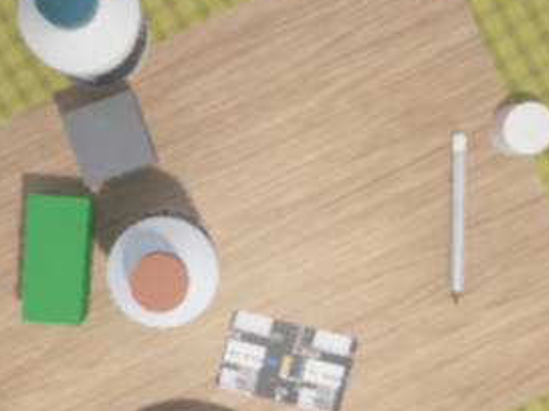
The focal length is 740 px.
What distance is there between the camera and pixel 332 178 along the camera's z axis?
49.5 centimetres

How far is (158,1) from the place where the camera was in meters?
0.477

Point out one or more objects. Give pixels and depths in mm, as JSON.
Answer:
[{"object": "bottle", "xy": [164, 268], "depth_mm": 363}, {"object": "block", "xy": [59, 258], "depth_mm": 440}, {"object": "card", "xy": [285, 363], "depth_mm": 497}]

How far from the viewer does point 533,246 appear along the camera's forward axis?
0.511 metres

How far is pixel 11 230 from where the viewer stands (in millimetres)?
473

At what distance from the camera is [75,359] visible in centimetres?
48.2

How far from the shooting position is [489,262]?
50.9 centimetres
